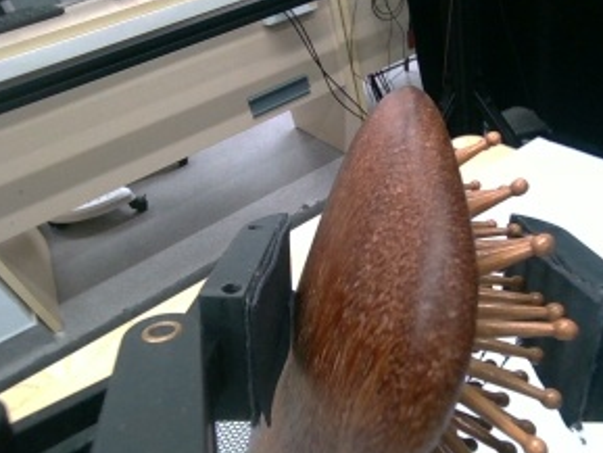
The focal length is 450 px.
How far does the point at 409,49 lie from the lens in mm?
1560

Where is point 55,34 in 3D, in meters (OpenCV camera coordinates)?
(-0.556, -0.439, 1.091)

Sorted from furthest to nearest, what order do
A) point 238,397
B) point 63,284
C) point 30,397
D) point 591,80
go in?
point 63,284 → point 591,80 → point 30,397 → point 238,397

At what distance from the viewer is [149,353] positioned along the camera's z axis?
0.211ft

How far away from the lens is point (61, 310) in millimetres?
1503

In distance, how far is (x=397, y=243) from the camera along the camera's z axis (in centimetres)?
6.9

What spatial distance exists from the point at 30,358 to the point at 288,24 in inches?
47.49

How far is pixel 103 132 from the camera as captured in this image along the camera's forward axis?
1.252m

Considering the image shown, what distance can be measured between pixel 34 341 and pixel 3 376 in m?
0.110

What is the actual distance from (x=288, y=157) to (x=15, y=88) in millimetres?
1158

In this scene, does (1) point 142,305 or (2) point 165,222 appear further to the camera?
(2) point 165,222

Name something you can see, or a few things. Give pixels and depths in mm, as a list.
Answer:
- wooden hairbrush [393,287]: 66 mm

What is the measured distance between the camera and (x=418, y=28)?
122.0cm

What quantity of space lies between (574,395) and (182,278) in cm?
146.0

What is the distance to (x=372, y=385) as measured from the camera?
6.5 centimetres

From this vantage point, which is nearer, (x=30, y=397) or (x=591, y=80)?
(x=30, y=397)

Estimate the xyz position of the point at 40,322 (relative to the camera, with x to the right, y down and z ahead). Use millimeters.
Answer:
(-737, 274, 1379)

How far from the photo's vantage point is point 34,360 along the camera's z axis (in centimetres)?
134.4
